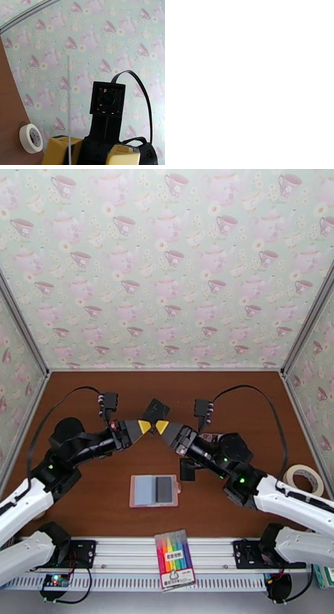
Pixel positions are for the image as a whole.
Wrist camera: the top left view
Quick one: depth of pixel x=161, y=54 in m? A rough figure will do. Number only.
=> 0.71
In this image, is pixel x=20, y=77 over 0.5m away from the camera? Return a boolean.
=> true
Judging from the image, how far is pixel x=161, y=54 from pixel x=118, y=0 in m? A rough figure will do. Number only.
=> 0.34
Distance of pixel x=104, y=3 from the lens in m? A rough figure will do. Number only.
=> 0.76
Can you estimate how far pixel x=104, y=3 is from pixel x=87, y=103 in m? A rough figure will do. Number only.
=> 0.50
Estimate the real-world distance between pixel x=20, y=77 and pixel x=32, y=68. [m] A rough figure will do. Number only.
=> 0.07
